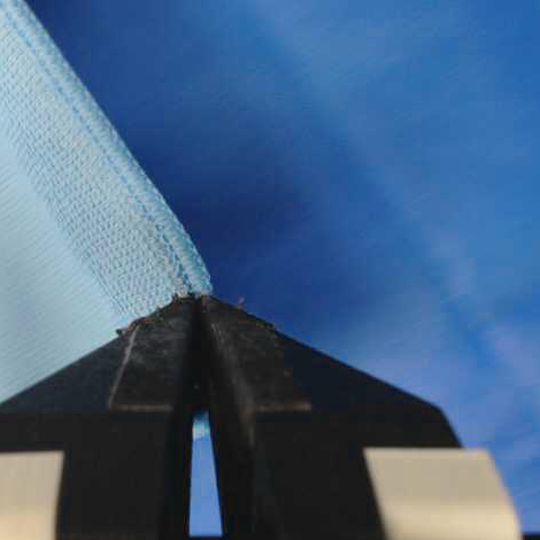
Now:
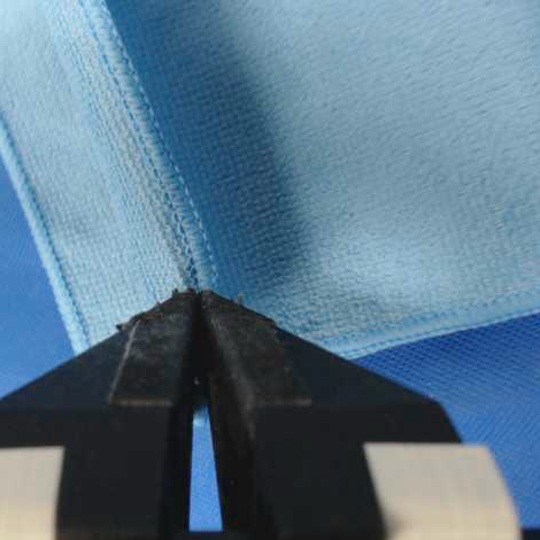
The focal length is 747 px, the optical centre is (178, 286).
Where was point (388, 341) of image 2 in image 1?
out of view
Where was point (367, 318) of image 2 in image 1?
out of view
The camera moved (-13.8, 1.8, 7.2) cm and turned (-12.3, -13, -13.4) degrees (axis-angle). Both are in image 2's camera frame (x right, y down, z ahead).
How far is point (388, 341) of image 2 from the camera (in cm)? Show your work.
In image 1: out of view, so can't triangulate
Depth by eye ~ 18.0 cm
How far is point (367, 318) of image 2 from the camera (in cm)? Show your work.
In image 1: out of view, so can't triangulate
Depth by eye ~ 17.9 cm
